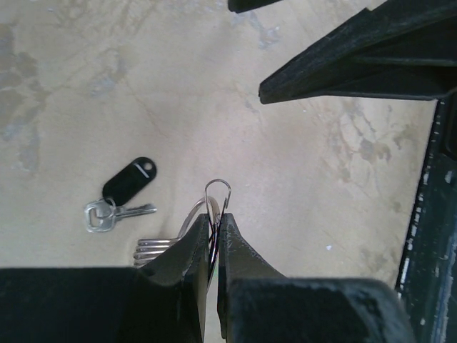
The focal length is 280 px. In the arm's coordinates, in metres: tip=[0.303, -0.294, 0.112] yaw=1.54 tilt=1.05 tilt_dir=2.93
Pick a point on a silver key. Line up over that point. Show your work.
Silver key: pixel (105, 214)
Spot straight below the gripper: (186, 223)
Gap right in the picture ≈ -0.064 m
Gap up in the picture ≈ 0.006 m
Picture right, in the arm's axes = (cos(yaw), sin(yaw)) = (cos(1.54), sin(1.54)) = (0.031, 1.000)
Picture up, in the arm's axes = (-sin(yaw), cos(yaw)) = (-1.000, 0.031)
Move = gap right × picture right + gap up × picture up = -0.064 × (0.031, 1.000) + 0.006 × (-1.000, 0.031) = (-0.008, -0.064) m
Target = tip + move = (0.303, -0.294) + (-0.008, -0.064) = (0.295, -0.358) m
Distance to move = √((-0.008)² + (-0.064)²) = 0.064 m
Lined up to begin with (within 0.02 m)? 0.064 ≥ 0.02, so no
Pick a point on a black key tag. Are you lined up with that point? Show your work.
Black key tag: pixel (131, 180)
Spot straight below the gripper: (186, 223)
Gap right in the picture ≈ -0.047 m
Gap up in the picture ≈ 0.034 m
Picture right, in the arm's axes = (cos(yaw), sin(yaw)) = (cos(1.54), sin(1.54)) = (0.031, 1.000)
Picture up, in the arm's axes = (-sin(yaw), cos(yaw)) = (-1.000, 0.031)
Move = gap right × picture right + gap up × picture up = -0.047 × (0.031, 1.000) + 0.034 × (-1.000, 0.031) = (-0.035, -0.046) m
Target = tip + move = (0.303, -0.294) + (-0.035, -0.046) = (0.268, -0.340) m
Distance to move = √((-0.035)² + (-0.046)²) = 0.058 m
Lined up (within 0.02 m)? 0.058 ≥ 0.02, so no
